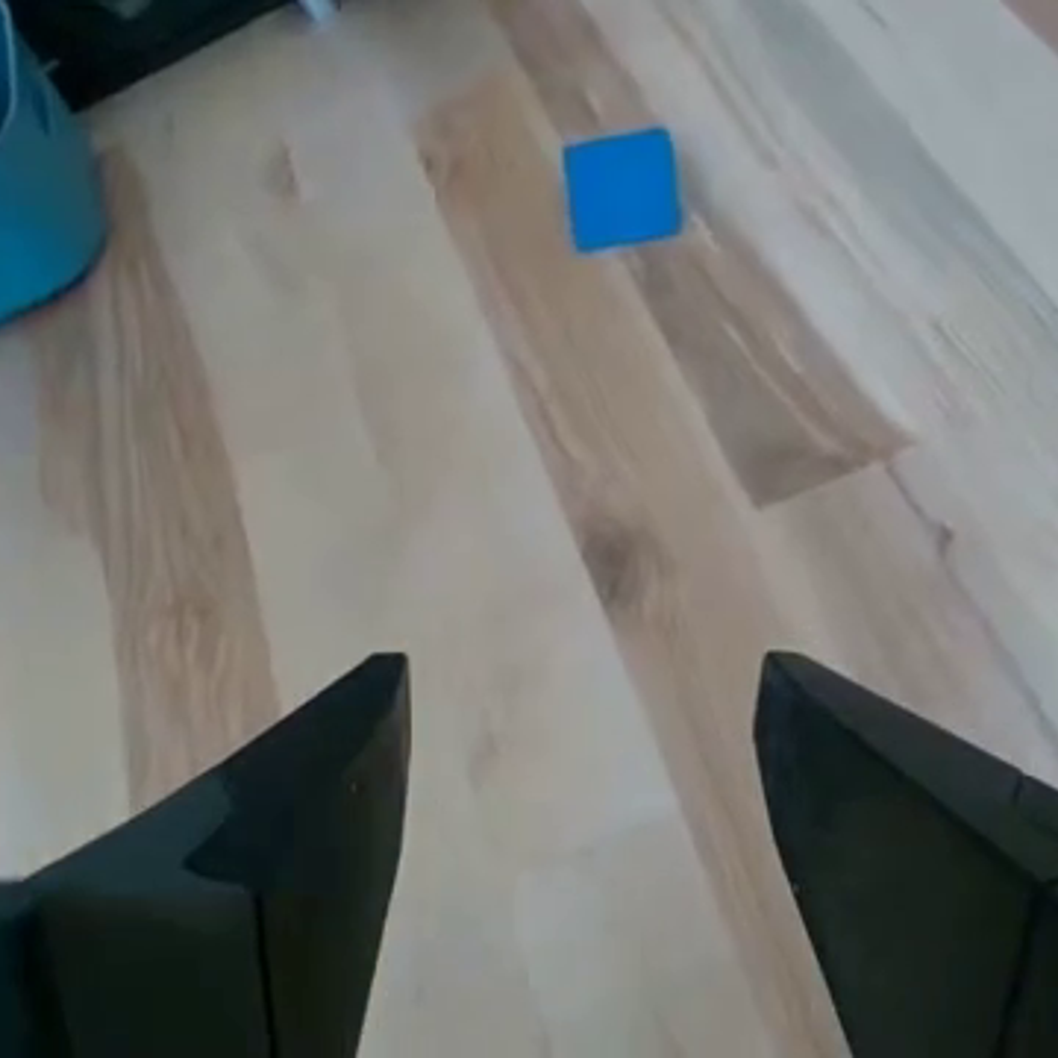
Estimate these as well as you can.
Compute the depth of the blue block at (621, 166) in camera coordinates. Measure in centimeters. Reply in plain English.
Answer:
The estimated depth of the blue block at (621, 166) from the camera is 27.2 cm.
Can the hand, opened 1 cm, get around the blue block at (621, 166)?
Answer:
nope
